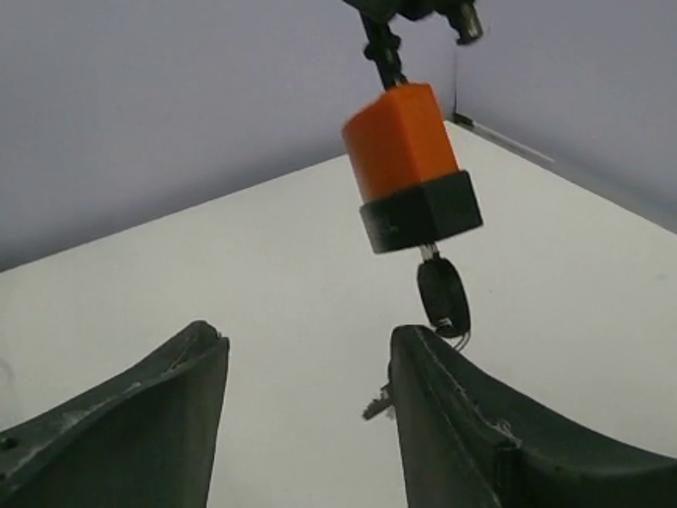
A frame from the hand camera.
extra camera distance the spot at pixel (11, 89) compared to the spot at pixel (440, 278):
49.5 centimetres
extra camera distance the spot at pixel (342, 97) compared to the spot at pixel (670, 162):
18.6 centimetres
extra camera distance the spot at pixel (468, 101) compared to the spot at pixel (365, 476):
51.1 centimetres
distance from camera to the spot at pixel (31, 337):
61.9 centimetres
